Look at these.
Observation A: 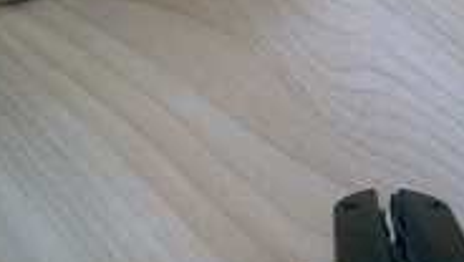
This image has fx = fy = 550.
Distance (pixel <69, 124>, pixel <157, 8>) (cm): 4.9
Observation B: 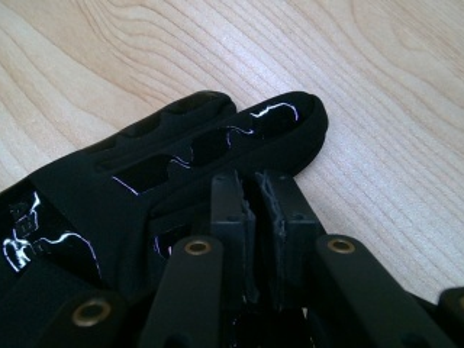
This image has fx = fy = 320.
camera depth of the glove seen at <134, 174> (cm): 10.0
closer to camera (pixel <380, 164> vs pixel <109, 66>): pixel <380, 164>
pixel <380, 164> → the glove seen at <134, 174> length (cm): 8.7
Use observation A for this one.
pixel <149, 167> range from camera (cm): 18.0
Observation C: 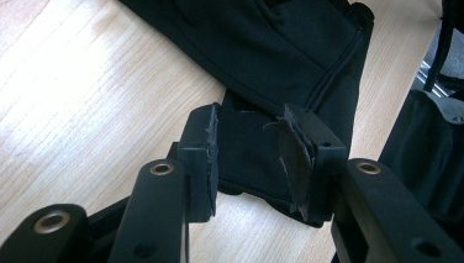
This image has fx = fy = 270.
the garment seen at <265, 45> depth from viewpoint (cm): 18.9
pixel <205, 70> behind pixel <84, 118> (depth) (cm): 2.8
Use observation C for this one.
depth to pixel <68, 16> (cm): 17.0
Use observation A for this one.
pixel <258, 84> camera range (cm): 18.3
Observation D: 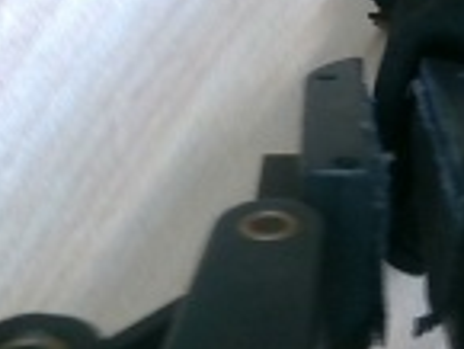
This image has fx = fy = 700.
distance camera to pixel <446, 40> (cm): 11.0
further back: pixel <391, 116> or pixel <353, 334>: pixel <391, 116>
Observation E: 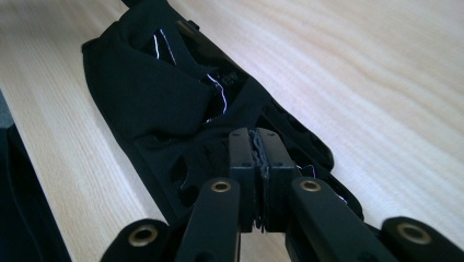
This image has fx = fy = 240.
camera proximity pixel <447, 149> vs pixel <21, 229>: pixel <447, 149>
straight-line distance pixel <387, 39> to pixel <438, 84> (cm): 4.8
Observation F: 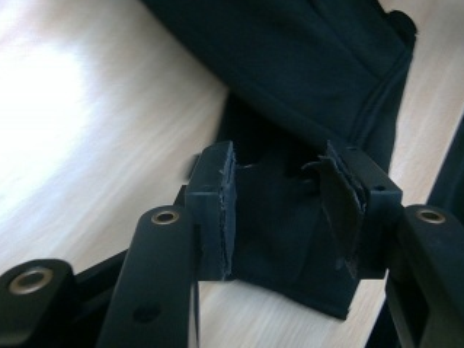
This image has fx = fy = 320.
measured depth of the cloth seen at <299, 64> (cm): 16.7
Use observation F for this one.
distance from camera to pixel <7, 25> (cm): 14.9
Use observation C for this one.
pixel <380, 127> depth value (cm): 21.5
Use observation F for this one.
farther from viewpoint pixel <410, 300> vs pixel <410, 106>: pixel <410, 106>
